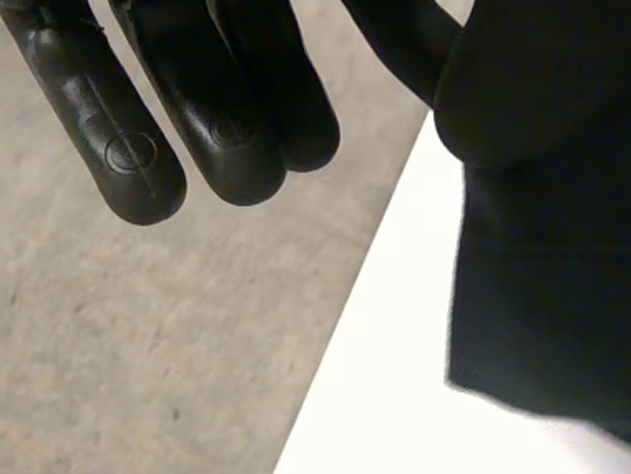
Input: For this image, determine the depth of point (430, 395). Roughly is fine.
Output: Roughly 37 centimeters
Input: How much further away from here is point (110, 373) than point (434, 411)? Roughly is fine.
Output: Roughly 20 centimeters
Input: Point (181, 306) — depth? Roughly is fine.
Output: Roughly 57 centimeters
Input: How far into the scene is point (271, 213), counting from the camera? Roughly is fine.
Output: Roughly 59 centimeters
